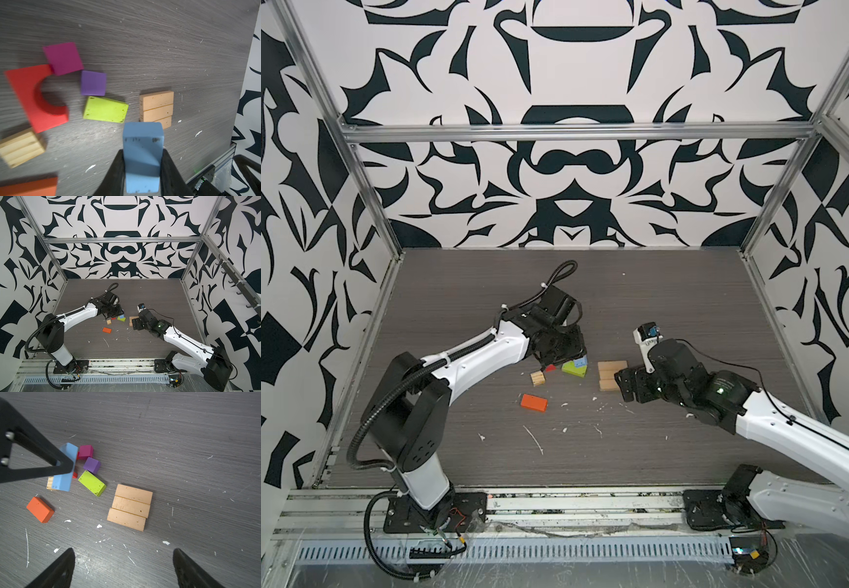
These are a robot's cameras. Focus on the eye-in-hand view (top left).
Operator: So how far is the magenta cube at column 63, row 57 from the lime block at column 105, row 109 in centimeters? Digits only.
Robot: 7.8
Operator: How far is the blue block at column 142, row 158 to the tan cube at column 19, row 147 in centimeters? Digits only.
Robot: 13.8
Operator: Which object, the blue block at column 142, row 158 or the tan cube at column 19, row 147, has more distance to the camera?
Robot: tan cube
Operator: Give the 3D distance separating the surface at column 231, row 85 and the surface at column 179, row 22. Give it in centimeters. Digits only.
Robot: 33.3
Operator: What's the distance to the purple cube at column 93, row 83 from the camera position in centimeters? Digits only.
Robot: 14.8
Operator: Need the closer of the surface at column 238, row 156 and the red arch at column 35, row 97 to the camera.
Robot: red arch at column 35, row 97
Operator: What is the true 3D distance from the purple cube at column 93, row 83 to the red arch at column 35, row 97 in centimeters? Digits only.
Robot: 5.7
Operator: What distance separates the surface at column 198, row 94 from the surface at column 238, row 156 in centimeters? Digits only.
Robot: 16.2
